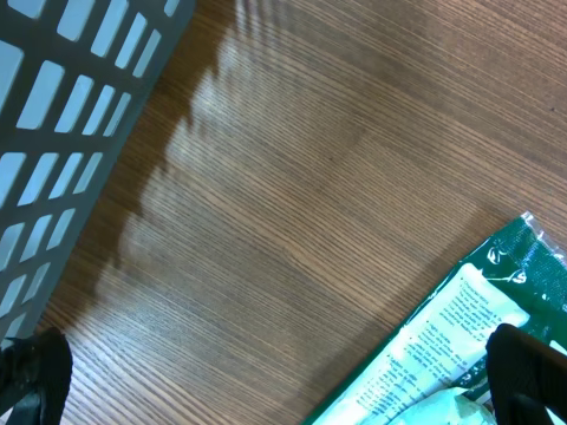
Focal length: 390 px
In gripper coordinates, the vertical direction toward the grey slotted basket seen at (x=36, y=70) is up.
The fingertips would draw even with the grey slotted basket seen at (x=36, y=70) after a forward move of 7.8 cm.
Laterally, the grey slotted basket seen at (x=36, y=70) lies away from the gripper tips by 9.2 cm to the left.
